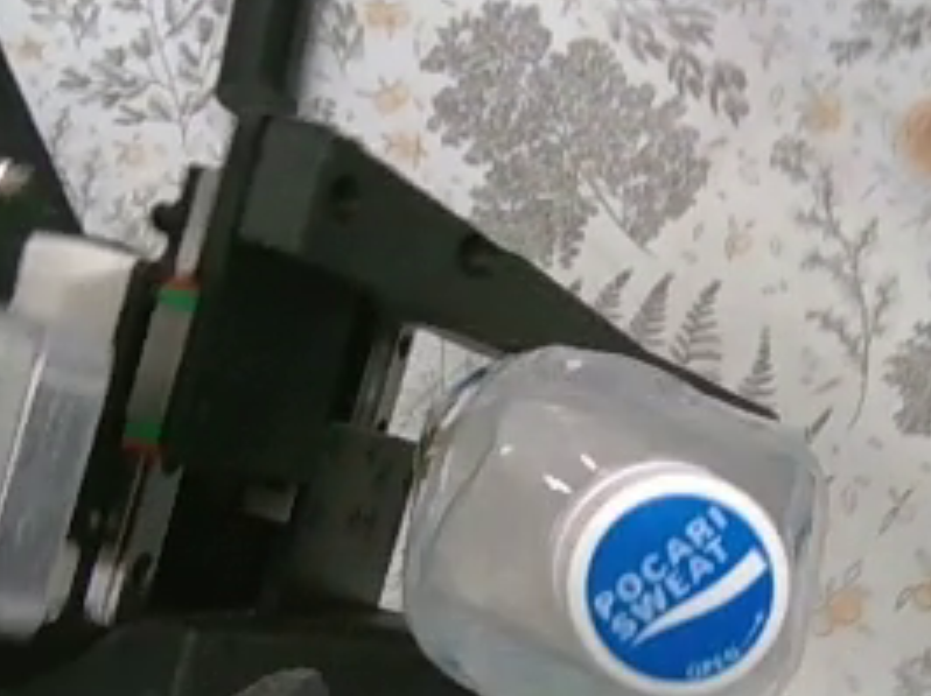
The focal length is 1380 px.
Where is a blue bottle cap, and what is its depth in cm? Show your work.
Pixel: (677, 575)
Edges: (677, 466), (677, 694)
Size in pixels = 694 - 466 = 228 px
Physical size ≈ 3.0 cm
Distance from the camera = focal length × physical size / size in pixels = 1380 × 3.0 / 228 = 18.2 cm
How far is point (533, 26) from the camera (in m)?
0.61
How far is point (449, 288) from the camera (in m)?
0.25
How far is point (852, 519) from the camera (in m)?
0.51
